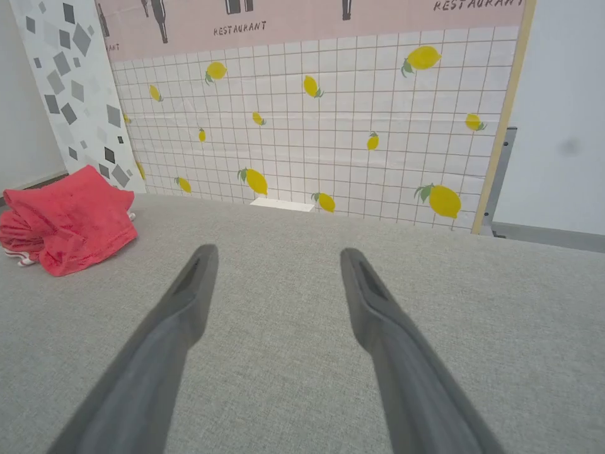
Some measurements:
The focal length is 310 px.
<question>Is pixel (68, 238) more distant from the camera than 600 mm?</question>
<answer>No.</answer>
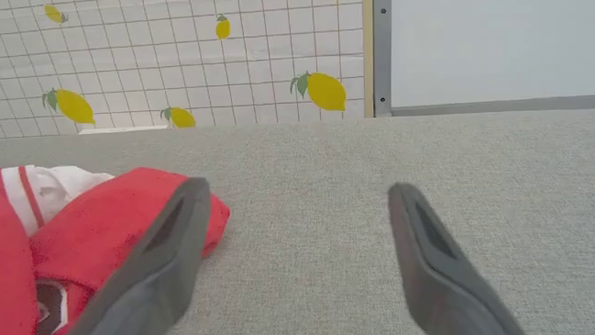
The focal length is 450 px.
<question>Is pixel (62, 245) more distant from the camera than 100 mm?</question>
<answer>Yes.</answer>
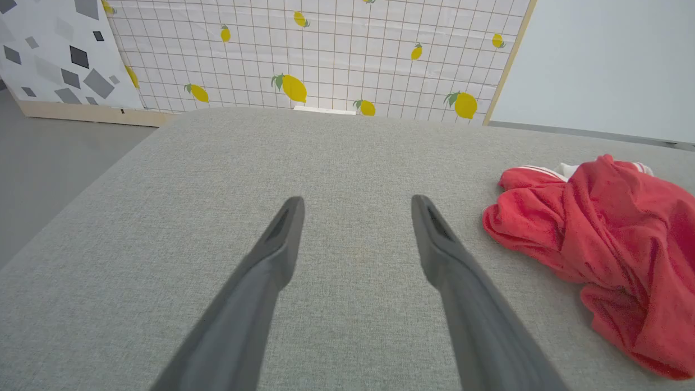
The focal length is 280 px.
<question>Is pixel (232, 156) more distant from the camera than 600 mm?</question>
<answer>No.</answer>
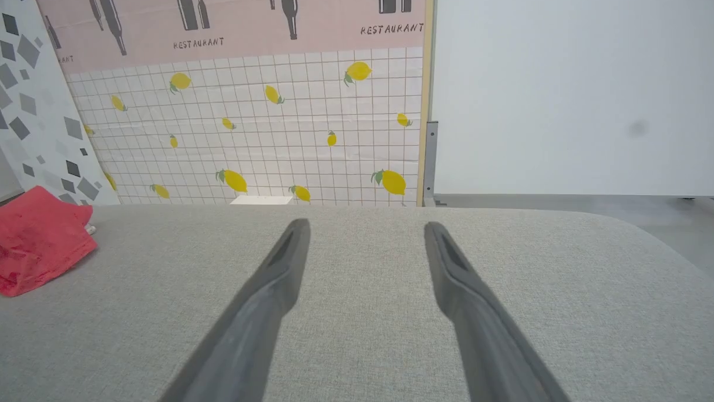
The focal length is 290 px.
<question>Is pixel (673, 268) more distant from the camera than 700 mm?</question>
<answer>No.</answer>
